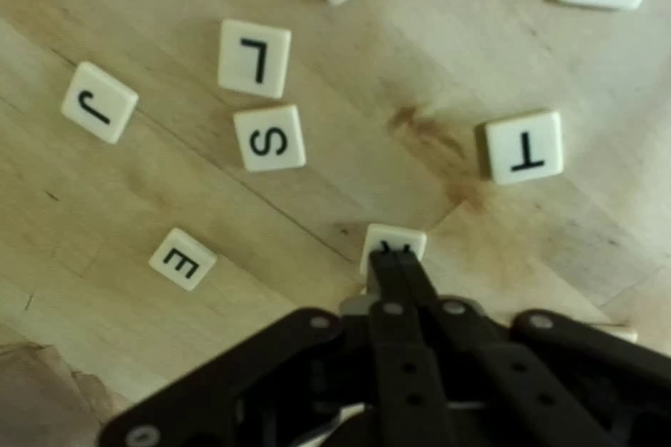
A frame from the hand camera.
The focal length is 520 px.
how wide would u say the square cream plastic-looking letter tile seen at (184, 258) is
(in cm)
1.8 centimetres.
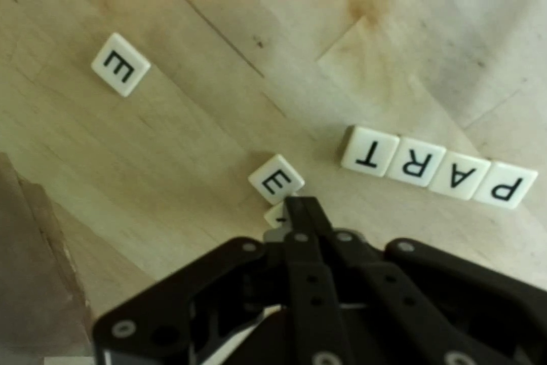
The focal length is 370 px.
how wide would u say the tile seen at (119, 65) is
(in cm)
1.9 centimetres.
